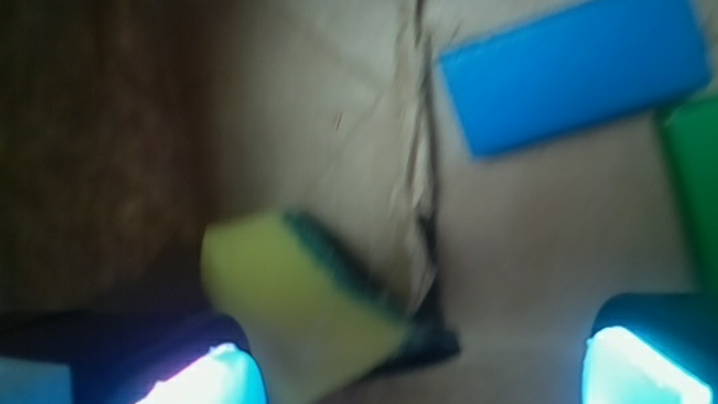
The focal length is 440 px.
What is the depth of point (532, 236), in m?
0.128
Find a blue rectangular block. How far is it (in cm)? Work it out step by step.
Position in the image: (613, 56)
Edge pixels: (458, 112), (698, 25)
Size in the image = √((698 - 458)² + (112 - 25)²) = 255 px
True size ≈ 5.9 cm
Depth = focal length × true size / size in the image = 440 × 5.9 / 255 = 10.2 cm
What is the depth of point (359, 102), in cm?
13.2
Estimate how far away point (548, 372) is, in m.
0.137
